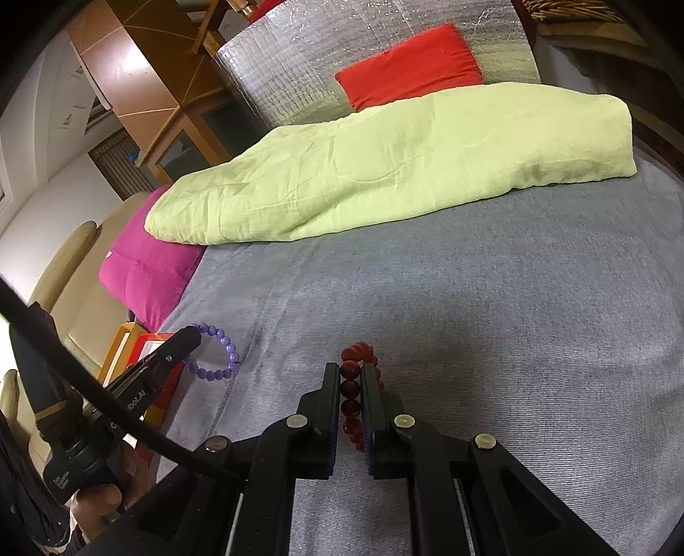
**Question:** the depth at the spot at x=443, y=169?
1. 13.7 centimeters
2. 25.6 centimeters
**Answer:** 2. 25.6 centimeters

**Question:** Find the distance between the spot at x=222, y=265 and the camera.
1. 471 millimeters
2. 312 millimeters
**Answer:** 1. 471 millimeters

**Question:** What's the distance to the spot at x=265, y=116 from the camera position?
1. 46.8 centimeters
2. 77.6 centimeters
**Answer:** 2. 77.6 centimeters

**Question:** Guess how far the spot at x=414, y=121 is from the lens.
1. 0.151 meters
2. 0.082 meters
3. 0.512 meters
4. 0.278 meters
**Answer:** 4. 0.278 meters

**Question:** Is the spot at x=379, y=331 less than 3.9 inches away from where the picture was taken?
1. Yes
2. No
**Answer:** 2. No

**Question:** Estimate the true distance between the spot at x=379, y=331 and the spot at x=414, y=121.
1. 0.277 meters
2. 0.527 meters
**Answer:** 1. 0.277 meters

